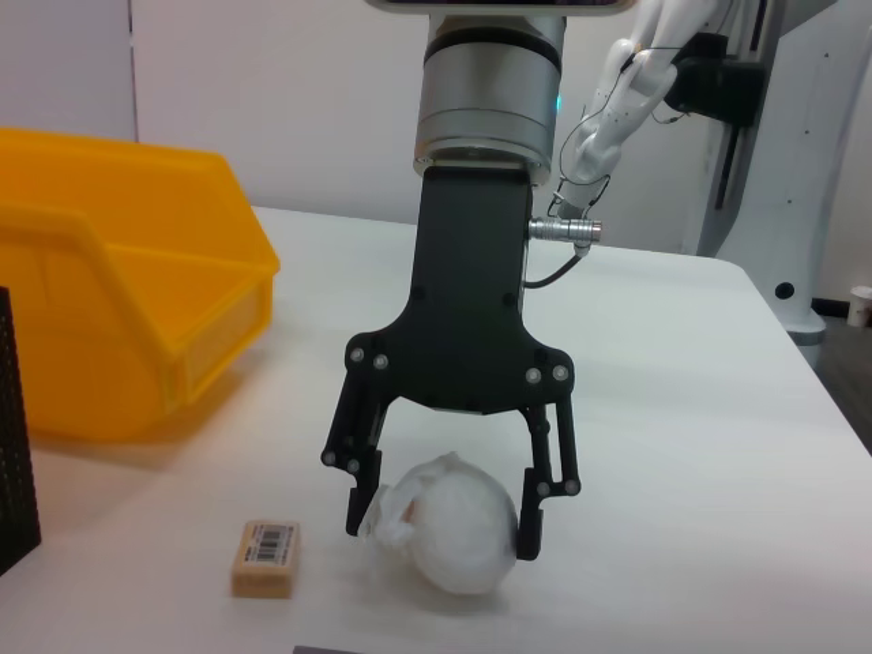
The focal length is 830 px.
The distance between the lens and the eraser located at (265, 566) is 31.8 centimeters.
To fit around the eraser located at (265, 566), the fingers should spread 2.3 centimeters.
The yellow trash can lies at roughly 49.8 centimeters from the camera.
